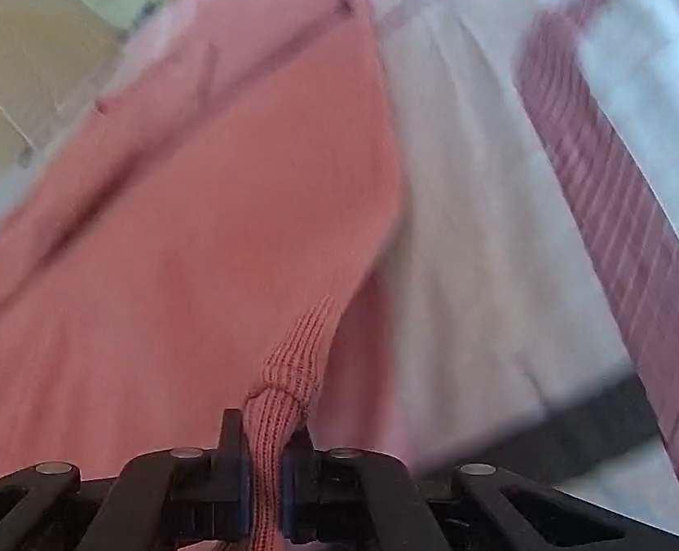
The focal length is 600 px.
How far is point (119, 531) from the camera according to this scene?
68mm

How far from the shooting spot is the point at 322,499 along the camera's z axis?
0.09m

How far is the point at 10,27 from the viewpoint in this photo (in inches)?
72.04

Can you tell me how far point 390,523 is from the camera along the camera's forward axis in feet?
0.25

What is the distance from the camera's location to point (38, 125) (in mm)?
1739

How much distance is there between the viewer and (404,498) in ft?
0.27

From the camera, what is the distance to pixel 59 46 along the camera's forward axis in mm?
2032
